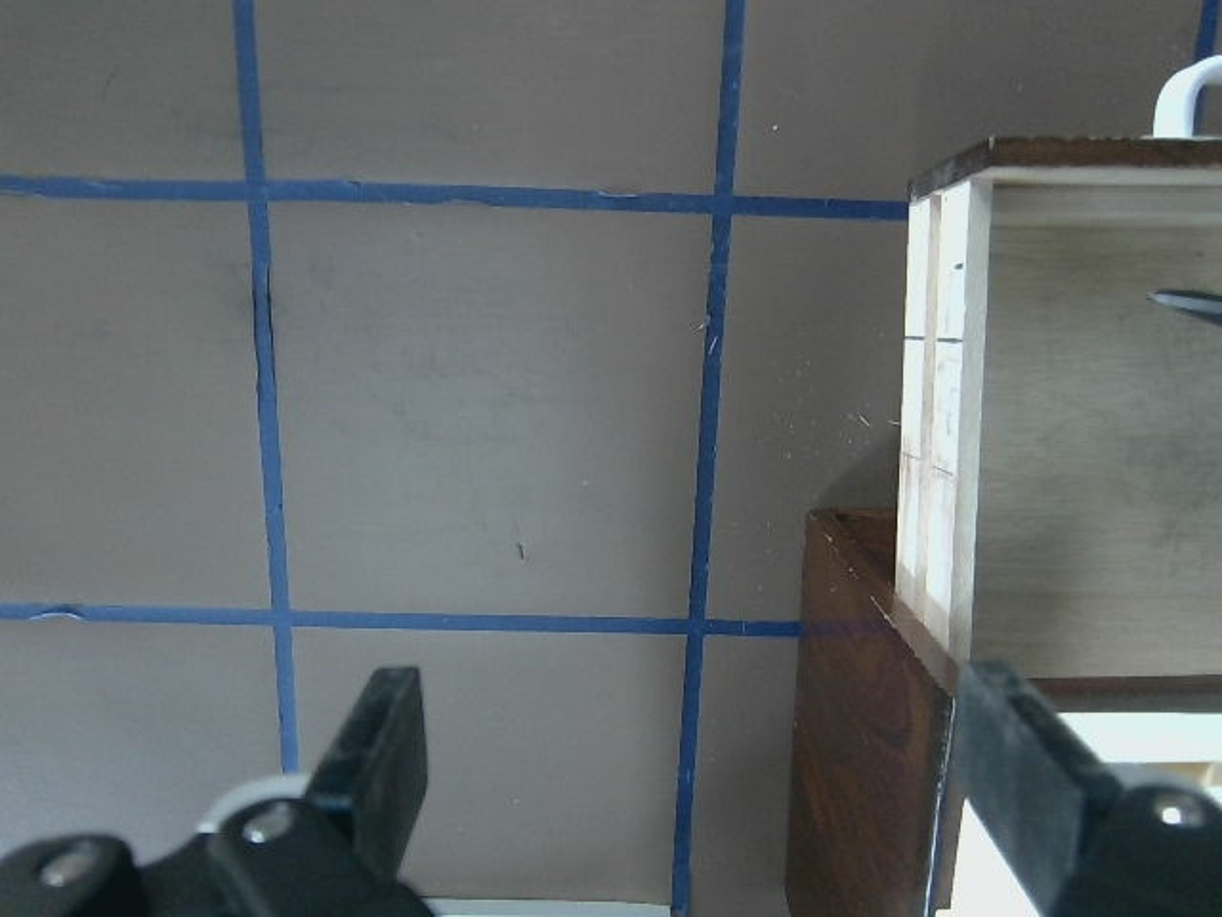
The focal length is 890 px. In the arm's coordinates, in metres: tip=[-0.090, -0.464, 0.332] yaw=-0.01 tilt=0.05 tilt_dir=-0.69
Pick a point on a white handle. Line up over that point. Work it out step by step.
White handle: pixel (1177, 100)
Spot straight below the gripper: (636, 382)
Gap right in the picture: about 0.193 m
Gap up in the picture: about 0.119 m
Picture right, in the arm's axes = (cos(yaw), sin(yaw)) = (cos(-0.01), sin(-0.01)) = (1.000, -0.010)
Picture up, in the arm's axes = (-sin(yaw), cos(yaw)) = (0.010, 1.000)
Move = gap right * picture right + gap up * picture up = 0.193 * (1.000, -0.010) + 0.119 * (0.010, 1.000) = (0.194, 0.117) m
Target = tip + move = (-0.090, -0.464) + (0.194, 0.117) = (0.104, -0.347) m
Length of the move = sqrt(0.194^2 + 0.117^2) = 0.227 m
Lined up before the move (within 0.02 m)? 0.227 >= 0.02, so no
